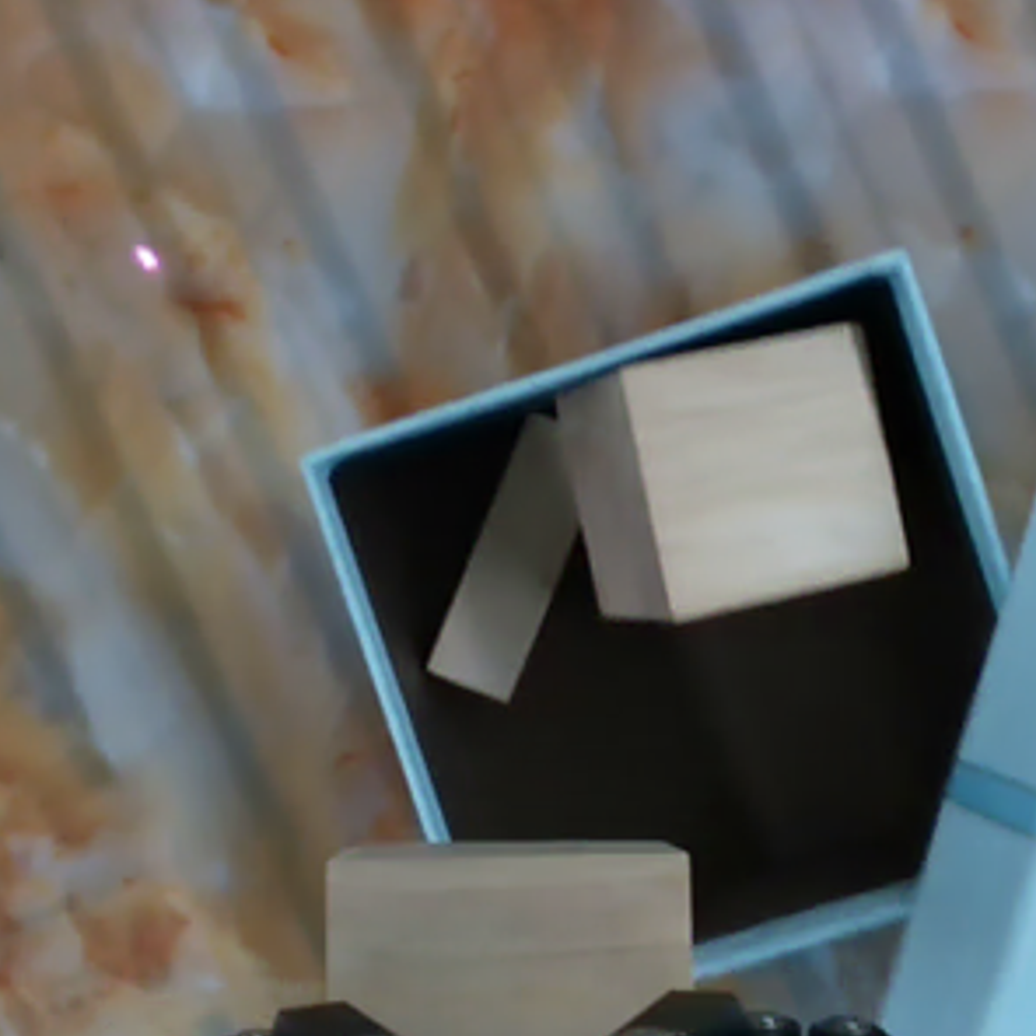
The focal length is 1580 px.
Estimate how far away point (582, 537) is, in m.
0.420
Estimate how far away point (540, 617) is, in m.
0.420
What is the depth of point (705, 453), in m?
0.359
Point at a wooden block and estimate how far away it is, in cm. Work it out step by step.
Location: (722, 439)
Endpoints: (577, 511), (884, 442)
Span in pixels = sqrt((884 - 577)**2 + (511 - 442)**2) = 315 px
Physical span ~ 7.8 cm
Distance from the camera = focal length * physical span / span in pixels = 1580 * 7.8 / 315 = 39.1 cm
